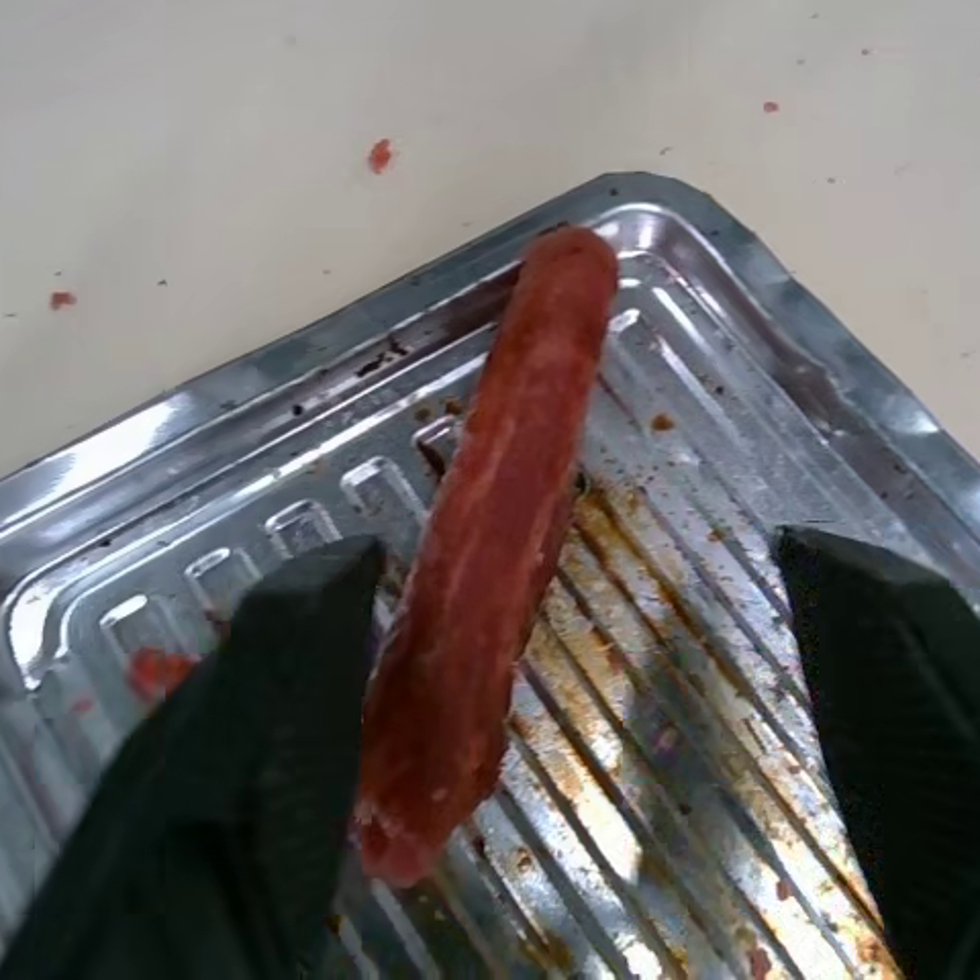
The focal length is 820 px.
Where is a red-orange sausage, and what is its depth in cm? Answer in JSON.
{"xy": [486, 552], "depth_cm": 10.8}
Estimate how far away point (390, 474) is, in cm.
13.4
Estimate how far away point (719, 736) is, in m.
0.124
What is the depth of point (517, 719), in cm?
12.3
